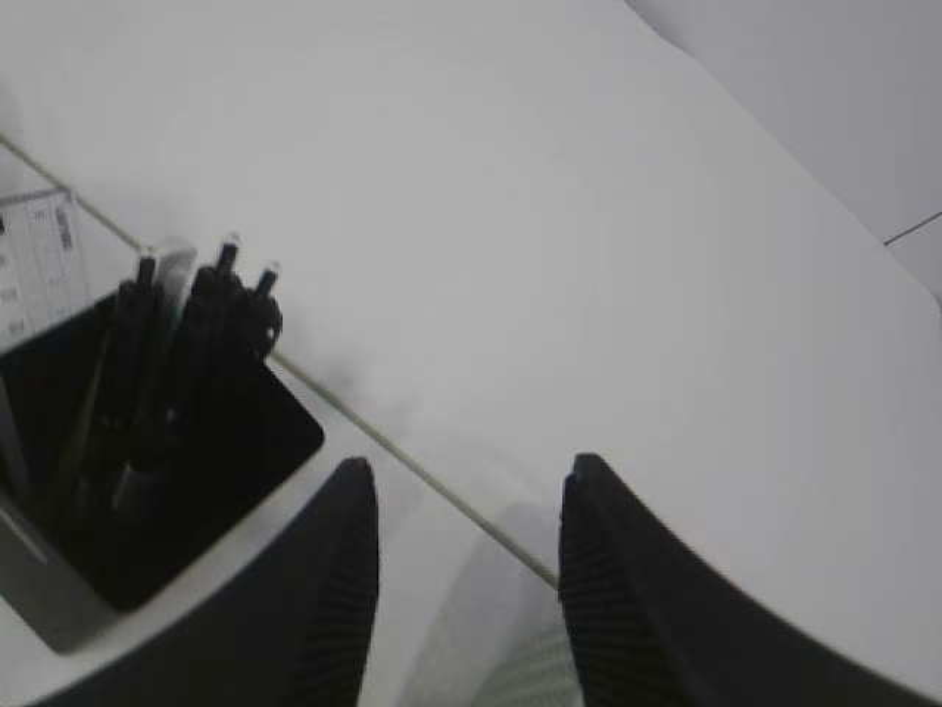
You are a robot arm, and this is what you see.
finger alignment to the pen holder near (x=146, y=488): Left: 3.6in, down: 2.2in
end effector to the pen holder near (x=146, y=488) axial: 2.9in
